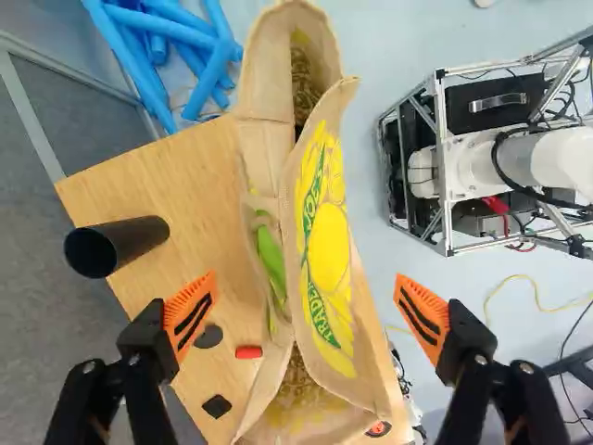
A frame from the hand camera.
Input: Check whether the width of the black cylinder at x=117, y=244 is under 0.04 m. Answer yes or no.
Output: No.
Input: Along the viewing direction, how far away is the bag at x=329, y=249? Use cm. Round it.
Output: 41 cm.
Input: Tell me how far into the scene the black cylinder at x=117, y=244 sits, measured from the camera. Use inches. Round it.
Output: 14 in.
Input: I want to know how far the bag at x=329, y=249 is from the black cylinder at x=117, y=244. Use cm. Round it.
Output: 35 cm.
